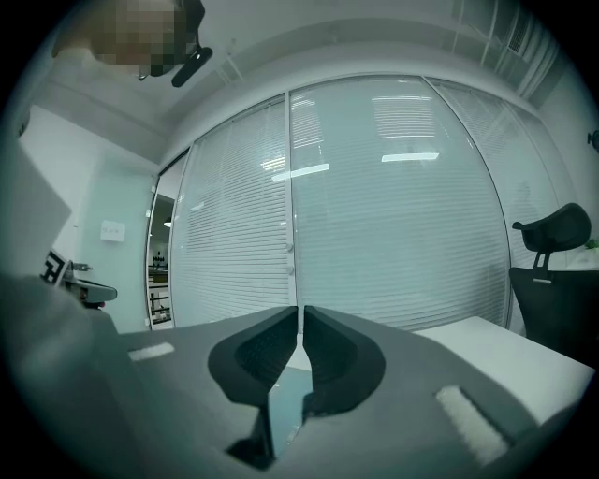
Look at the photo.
[request] Tell me how far into the scene the point at column 308, row 259 sits, measured from the camera. Give it in mm. Roughly is fine. Don't use digits.
[reply] five hundred seventy-nine millimetres
[request] What distance separates the point at column 254, row 209 from the camera, in mm? Roughly is fine. Don't use digits.
[reply] seven hundred seven millimetres
[request] Find the real distance, not the image one, between the point at column 254, row 209 and the point at column 366, row 264. Give it in mm. Roughly is fine. Don't use digits.
[reply] five hundred eighty-eight millimetres
